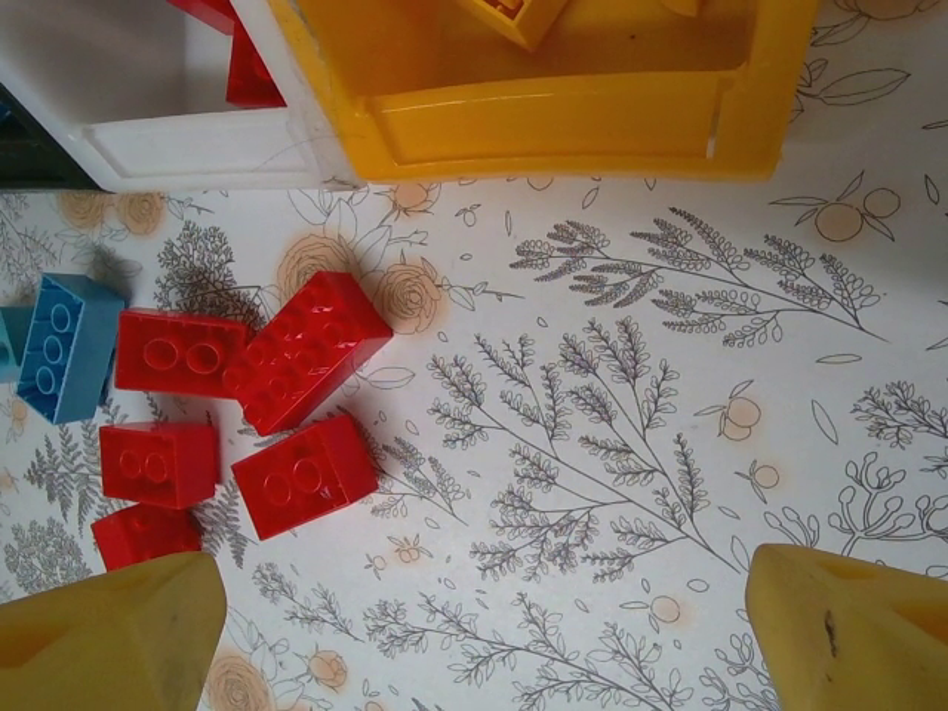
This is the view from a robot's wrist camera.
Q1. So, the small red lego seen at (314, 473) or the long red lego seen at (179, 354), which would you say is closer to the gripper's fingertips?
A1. small red lego

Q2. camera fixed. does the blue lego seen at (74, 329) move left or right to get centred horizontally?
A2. right

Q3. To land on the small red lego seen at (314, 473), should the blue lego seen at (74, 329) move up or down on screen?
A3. down

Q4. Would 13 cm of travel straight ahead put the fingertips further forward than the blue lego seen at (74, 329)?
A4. nope

